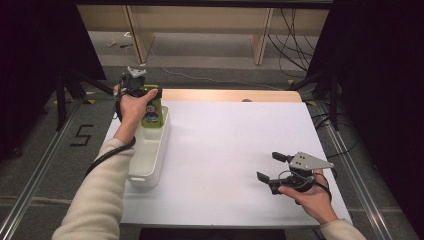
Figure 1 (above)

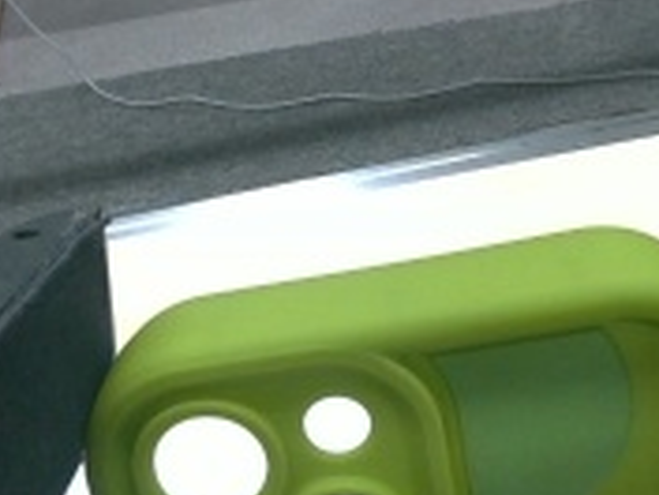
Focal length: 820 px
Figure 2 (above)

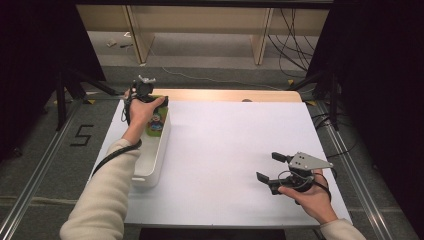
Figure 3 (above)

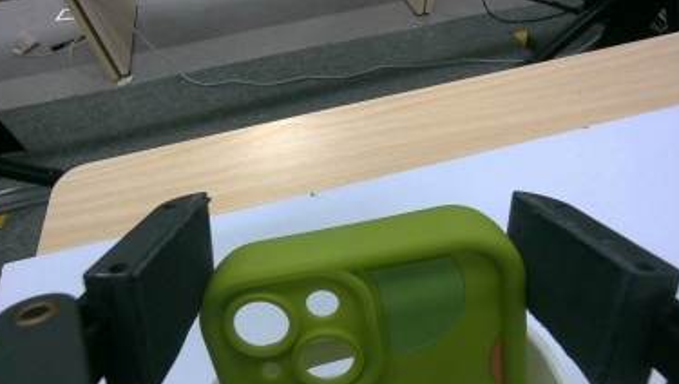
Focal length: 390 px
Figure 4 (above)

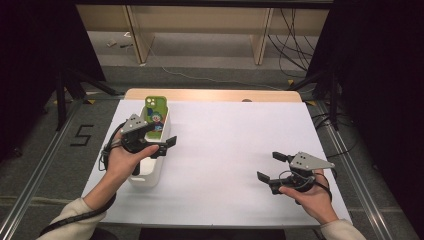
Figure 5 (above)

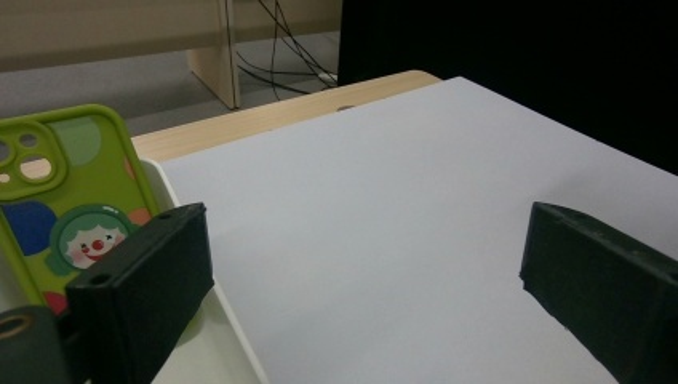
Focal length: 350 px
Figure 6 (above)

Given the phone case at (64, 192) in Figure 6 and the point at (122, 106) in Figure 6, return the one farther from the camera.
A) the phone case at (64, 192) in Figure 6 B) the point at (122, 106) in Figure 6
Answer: B
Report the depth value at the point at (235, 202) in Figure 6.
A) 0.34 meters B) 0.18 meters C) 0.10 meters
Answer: A
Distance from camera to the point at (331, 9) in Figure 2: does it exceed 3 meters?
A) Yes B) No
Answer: B
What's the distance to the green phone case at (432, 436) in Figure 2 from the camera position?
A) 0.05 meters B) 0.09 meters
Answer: B
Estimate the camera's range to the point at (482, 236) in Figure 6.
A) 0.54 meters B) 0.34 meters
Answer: B
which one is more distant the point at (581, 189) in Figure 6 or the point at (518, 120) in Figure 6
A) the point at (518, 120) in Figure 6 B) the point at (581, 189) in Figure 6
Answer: A
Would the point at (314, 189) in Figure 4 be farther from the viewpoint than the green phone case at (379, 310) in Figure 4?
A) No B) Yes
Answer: B
